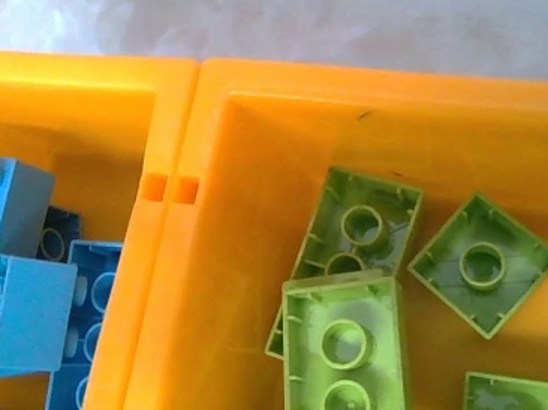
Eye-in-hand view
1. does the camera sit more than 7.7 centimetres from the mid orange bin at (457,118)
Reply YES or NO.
YES
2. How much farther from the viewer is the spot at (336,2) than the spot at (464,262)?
Subtracting the depth of the spot at (464,262) from that of the spot at (336,2) gives 6.0 centimetres.
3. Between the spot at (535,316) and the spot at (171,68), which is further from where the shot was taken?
In terms of distance to the camera, between the spot at (171,68) and the spot at (535,316) the larger belongs to the spot at (535,316).
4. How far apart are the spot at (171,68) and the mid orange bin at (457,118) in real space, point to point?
The straight-line distance between the spot at (171,68) and the mid orange bin at (457,118) is 7.3 centimetres.
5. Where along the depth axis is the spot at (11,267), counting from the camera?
The spot at (11,267) sits 17.8 centimetres from the camera.
